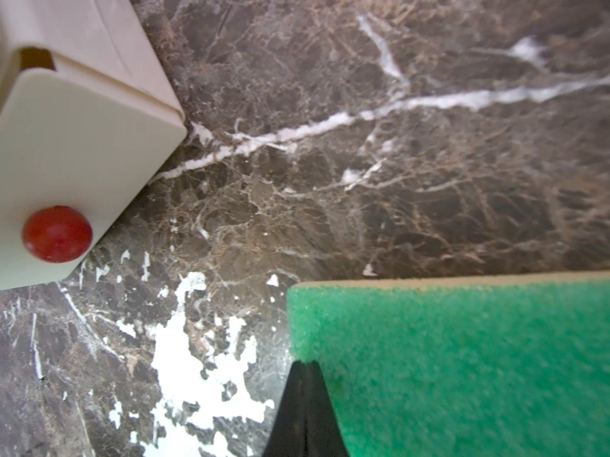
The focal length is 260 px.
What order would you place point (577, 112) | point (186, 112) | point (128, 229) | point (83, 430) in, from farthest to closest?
point (83, 430) > point (128, 229) > point (186, 112) > point (577, 112)

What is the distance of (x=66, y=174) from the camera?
0.435 feet

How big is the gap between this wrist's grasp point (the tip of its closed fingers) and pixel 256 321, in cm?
5.2

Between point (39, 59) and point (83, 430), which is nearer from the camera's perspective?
point (39, 59)

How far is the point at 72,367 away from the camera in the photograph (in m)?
0.226

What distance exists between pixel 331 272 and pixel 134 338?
163 millimetres

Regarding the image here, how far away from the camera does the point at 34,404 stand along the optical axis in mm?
260

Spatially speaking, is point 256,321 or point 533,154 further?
point 256,321

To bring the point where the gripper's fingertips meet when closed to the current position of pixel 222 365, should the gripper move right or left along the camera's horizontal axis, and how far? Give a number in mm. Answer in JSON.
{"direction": "left", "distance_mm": 48}

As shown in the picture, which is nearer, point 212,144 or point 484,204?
point 484,204

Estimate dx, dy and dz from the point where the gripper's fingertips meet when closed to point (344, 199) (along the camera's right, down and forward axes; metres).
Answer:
(0.018, -0.063, 0.022)

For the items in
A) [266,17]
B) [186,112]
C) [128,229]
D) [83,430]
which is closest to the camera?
[266,17]

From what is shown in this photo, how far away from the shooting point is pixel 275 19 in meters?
0.131

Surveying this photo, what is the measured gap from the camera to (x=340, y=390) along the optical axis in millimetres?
100

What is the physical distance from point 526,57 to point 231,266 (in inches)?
5.97

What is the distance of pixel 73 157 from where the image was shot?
126 millimetres

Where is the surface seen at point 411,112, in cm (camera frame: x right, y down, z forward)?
(4.3, -4.4, 10.5)

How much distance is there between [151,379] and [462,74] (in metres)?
0.241

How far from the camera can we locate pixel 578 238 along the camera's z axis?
3.33 inches

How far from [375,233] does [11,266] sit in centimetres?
23.2

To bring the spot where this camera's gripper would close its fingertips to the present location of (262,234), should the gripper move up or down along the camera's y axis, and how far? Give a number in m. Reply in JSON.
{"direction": "up", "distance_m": 0.048}

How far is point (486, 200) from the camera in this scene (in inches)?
3.73

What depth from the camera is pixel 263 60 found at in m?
0.134

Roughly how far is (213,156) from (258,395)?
129 mm

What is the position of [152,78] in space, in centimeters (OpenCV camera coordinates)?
(-8.4, -7.7, 14.1)

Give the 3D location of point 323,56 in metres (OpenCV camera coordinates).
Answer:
(0.009, -0.075, 0.120)

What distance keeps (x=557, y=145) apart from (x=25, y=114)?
0.196 meters
